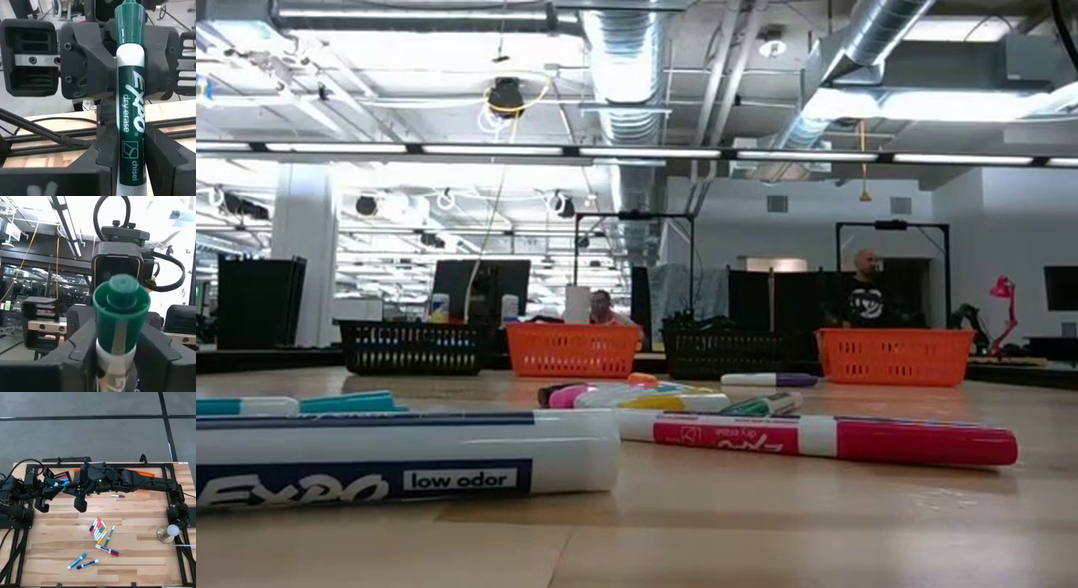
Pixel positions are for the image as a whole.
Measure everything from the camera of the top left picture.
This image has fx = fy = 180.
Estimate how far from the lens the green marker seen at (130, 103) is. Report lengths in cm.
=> 9.0 centimetres.
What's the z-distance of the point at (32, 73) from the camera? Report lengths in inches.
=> 6.5 inches.
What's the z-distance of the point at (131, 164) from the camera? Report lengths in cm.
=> 8.8 centimetres.
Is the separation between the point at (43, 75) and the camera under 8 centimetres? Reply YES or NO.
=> NO.
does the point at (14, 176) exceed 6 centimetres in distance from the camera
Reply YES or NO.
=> NO.
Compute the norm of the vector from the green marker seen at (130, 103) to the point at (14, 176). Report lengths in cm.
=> 6.4 centimetres.
